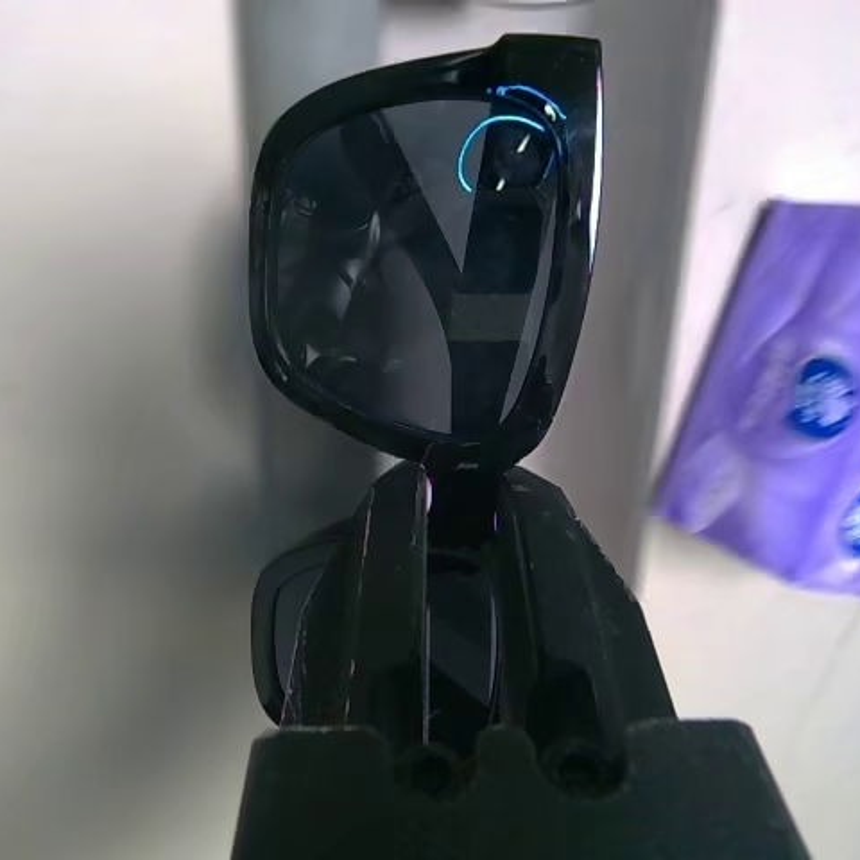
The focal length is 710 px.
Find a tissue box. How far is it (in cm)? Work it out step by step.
Location: (826, 420)
Edges: (808, 584), (826, 206)
Size in the image = sqrt((826 - 808)**2 + (584 - 206)**2) = 378 px
Actual size ~ 12.0 cm
Distance = focal length * actual size / size in the image = 710 * 12.0 / 378 = 22.5 cm
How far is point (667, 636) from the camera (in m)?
0.303
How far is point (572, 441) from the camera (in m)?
0.234
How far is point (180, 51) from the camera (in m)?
0.141
